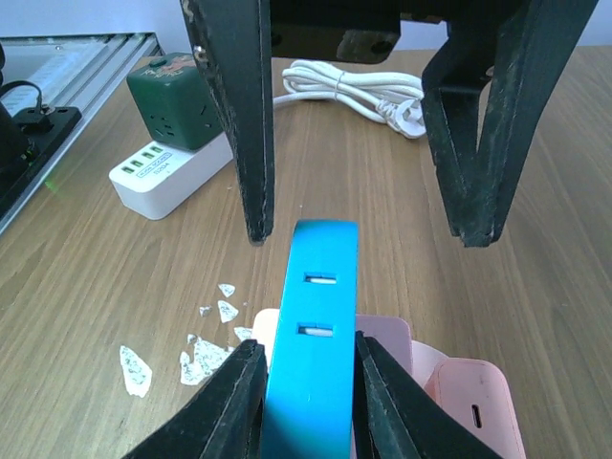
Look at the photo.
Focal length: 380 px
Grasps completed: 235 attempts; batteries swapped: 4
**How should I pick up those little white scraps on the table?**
Gently, one piece at a time

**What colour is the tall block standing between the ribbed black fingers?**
The block is bright blue.

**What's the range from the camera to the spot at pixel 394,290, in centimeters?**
~25 cm

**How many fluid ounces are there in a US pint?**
There are 16 US fluid ounces in a US pint.

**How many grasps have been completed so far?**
235 attempts

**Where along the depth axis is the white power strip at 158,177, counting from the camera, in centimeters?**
~29 cm

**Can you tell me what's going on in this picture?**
Black gripper fingers reach over a wooden table holding a bright upright block, some pink items, scattered white scraps and a power strip with a bundled cord.

